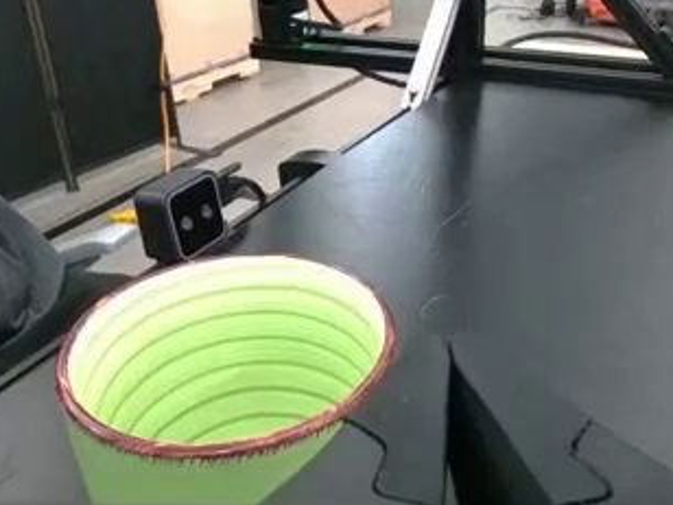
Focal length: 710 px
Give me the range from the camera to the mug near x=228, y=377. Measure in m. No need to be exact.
Close to 0.23 metres.
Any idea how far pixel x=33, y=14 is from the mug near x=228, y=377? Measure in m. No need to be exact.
They're about 2.67 metres apart.
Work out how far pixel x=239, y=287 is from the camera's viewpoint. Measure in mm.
222 millimetres.
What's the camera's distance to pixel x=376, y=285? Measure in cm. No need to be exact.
Somewhere near 41 centimetres.
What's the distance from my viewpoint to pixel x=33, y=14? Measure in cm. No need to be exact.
About 253 centimetres.
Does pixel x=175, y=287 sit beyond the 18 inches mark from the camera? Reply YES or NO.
NO.
